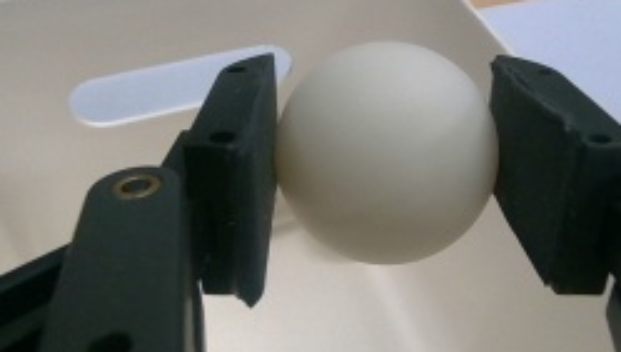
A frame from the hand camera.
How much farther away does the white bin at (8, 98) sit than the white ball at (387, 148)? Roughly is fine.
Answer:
approx. 3 inches
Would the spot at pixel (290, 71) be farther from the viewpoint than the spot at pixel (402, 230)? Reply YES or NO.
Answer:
YES
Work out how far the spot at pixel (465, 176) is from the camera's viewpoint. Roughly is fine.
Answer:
approx. 4 inches
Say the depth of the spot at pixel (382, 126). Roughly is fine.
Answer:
approx. 4 inches
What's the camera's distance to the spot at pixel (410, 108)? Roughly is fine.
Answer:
approx. 4 inches
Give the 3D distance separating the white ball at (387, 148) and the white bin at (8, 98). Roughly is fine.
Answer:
approx. 6 inches
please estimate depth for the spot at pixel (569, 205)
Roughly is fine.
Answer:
approx. 3 inches
